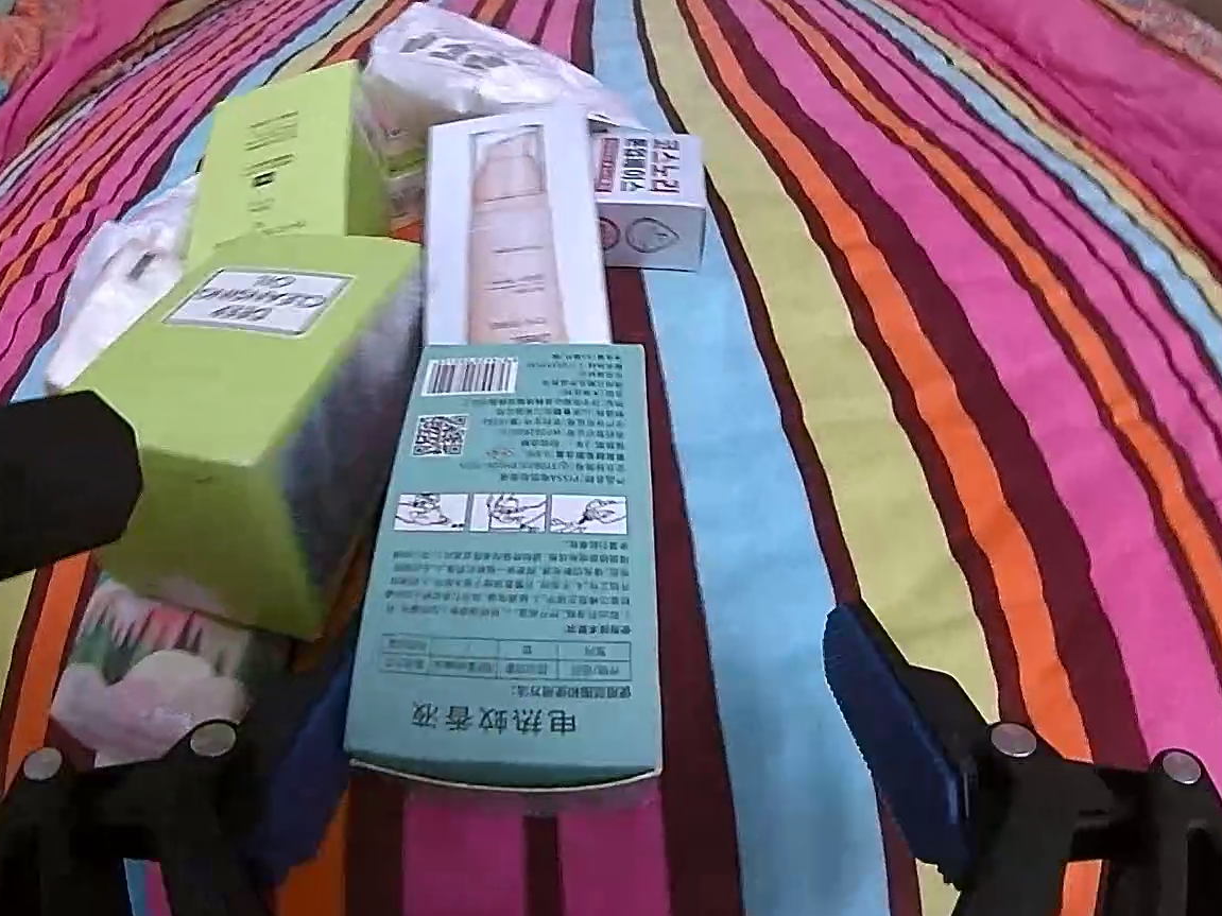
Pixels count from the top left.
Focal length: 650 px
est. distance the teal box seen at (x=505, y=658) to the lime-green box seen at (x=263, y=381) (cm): 6
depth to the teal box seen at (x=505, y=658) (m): 0.09
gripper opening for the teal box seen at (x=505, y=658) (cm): 5
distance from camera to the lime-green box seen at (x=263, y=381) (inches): 4
